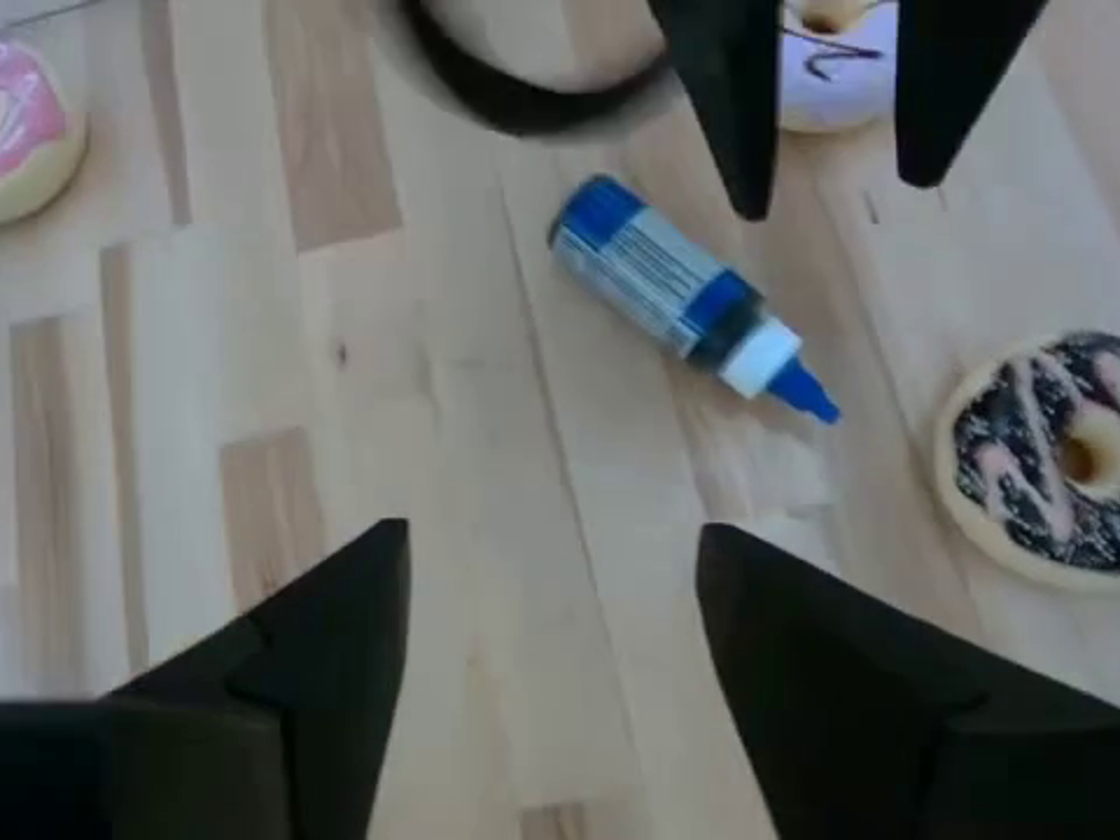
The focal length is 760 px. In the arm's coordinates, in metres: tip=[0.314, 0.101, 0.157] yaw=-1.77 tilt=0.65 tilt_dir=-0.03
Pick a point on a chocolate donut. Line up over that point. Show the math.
Chocolate donut: pixel (1088, 456)
Where the gripper would land: (572, 605)
Error right in the image ≈ 0.167 m
Error up in the image ≈ 0.046 m
Image right, in the arm's axes = (cos(yaw), sin(yaw)) = (cos(-1.77), sin(-1.77)) = (-0.198, -0.980)
Image up, in the arm's axes = (-sin(yaw), cos(yaw)) = (0.980, -0.198)
Move = error right × image right + error up × image up = 0.167 × (-0.198, -0.980) + 0.046 × (0.980, -0.198) = (0.012, -0.173) m
New position = tip + move = (0.314, 0.101) + (0.012, -0.173) = (0.326, -0.072) m
Distance to move = √(0.012² + (-0.173)²) = 0.173 m
Already lined up (within 0.02 m)? 0.173 ≥ 0.02, so no
